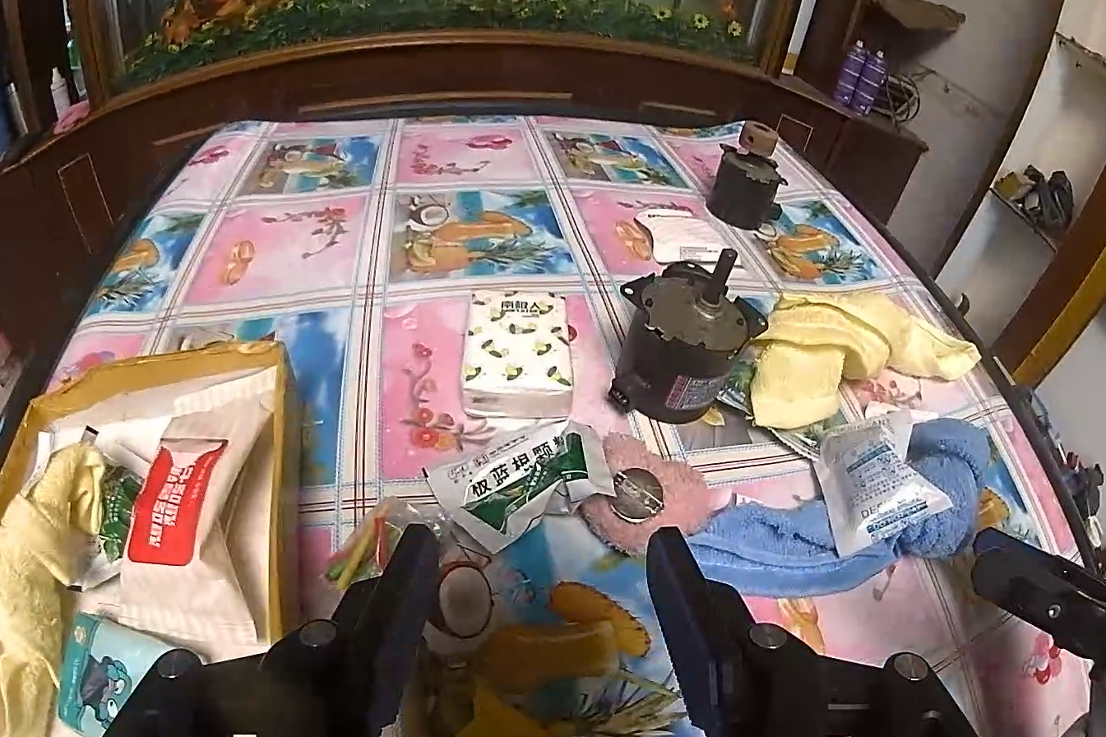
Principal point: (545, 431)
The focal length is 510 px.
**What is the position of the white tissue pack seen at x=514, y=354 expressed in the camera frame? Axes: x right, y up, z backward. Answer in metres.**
(-0.014, 0.032, -0.246)

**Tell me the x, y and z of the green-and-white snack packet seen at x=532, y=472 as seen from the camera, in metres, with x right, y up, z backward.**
(-0.004, -0.022, -0.209)

